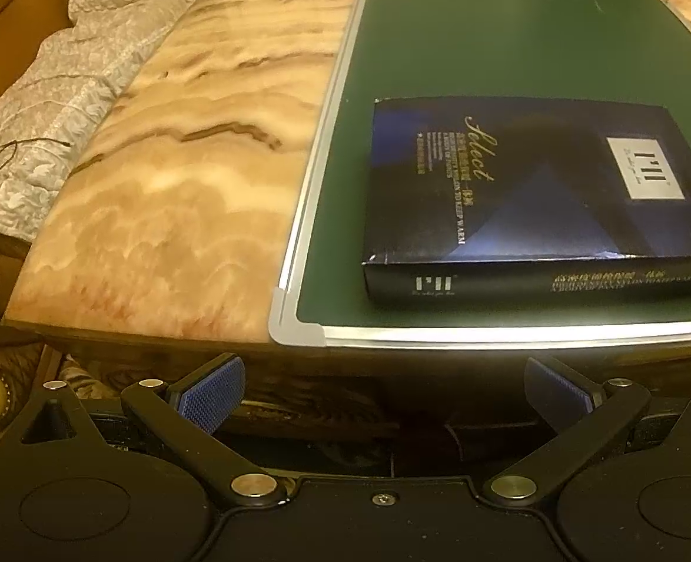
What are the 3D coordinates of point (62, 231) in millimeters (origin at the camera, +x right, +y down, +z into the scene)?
(-336, -51, 440)

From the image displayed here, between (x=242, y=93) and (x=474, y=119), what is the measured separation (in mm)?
325

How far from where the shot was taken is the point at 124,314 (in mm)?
366

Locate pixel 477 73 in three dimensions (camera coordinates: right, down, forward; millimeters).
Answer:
(149, -238, 450)

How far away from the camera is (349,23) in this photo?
1.790 feet

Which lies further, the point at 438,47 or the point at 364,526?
the point at 438,47

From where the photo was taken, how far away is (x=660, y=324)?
0.881 ft

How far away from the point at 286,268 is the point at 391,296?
92 millimetres

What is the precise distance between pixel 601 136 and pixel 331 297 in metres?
0.249

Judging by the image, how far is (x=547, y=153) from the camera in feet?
0.949

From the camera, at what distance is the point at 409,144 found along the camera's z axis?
0.314 metres

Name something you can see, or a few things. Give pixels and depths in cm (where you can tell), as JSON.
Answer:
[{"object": "board", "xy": [507, 30], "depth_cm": 49.5}, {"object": "lace cover", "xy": [78, 67]}]

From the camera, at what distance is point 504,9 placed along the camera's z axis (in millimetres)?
531

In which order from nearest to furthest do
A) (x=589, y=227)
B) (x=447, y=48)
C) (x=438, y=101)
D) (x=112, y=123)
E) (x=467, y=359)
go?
(x=589, y=227) → (x=467, y=359) → (x=438, y=101) → (x=447, y=48) → (x=112, y=123)

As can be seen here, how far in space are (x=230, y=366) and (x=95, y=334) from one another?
0.312 meters

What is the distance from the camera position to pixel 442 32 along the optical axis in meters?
0.508

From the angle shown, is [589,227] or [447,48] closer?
[589,227]

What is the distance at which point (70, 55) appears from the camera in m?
0.952
